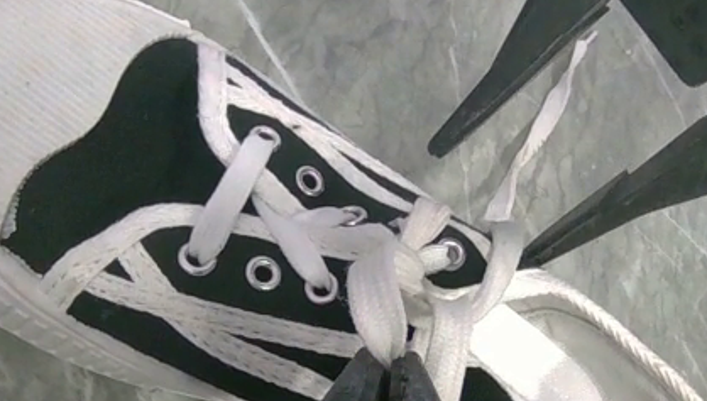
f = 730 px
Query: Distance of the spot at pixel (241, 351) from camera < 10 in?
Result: Yes.
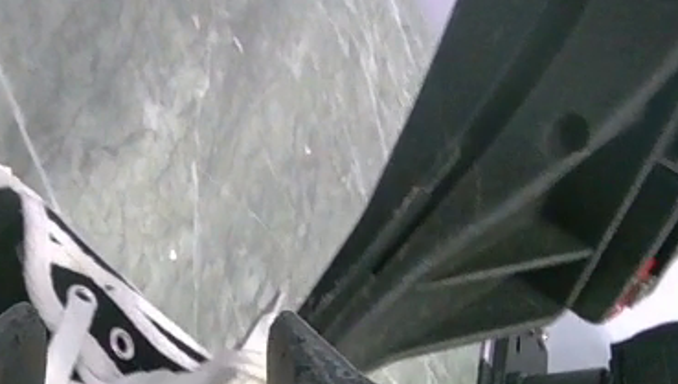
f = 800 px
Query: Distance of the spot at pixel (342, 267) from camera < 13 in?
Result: Yes.
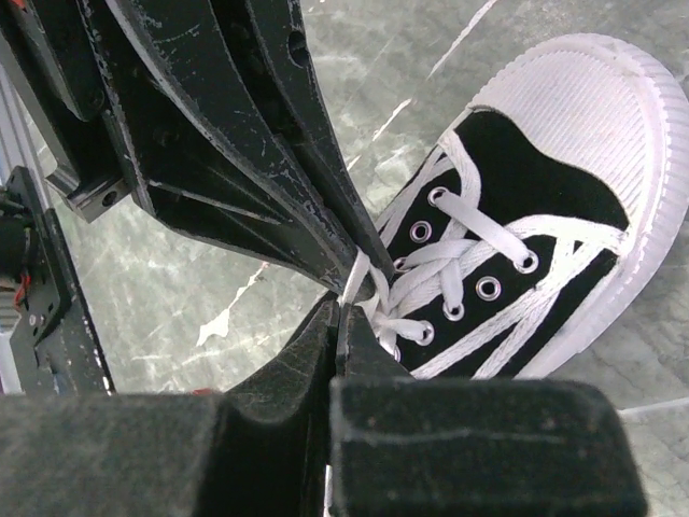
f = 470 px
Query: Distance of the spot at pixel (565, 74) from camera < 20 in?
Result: Yes.
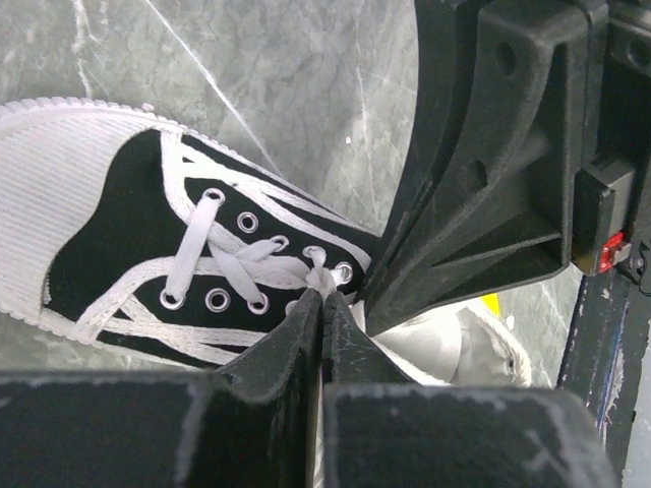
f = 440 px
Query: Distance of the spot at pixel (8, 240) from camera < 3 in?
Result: No.
